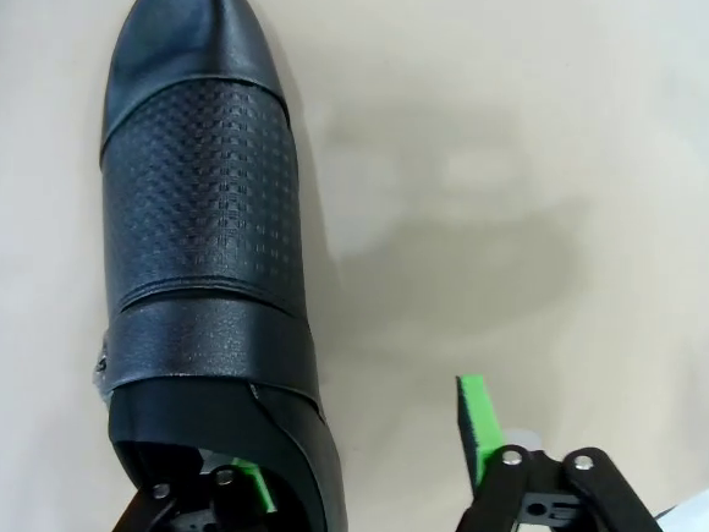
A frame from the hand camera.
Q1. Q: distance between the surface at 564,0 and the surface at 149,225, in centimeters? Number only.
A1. 20.2

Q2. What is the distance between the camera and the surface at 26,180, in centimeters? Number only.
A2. 18.6

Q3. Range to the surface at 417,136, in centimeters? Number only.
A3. 18.3

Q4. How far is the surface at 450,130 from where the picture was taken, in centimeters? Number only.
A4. 18.3

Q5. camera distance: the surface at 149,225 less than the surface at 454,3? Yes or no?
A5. yes

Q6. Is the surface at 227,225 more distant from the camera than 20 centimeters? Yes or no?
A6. no

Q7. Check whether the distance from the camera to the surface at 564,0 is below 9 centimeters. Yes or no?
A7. no

